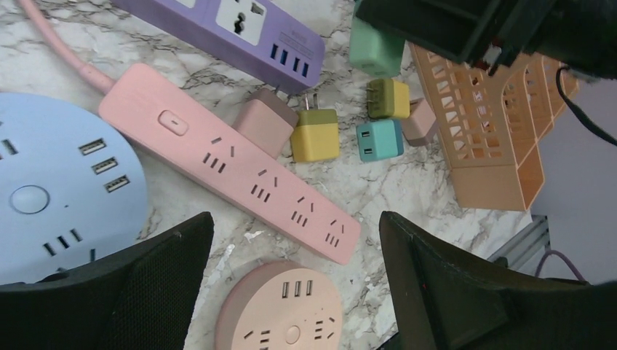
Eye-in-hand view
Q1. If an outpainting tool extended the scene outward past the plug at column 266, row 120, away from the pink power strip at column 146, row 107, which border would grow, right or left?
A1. right

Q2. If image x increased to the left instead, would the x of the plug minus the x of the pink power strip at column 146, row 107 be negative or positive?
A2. negative

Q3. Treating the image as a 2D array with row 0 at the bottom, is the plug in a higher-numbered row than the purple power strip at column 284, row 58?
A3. no

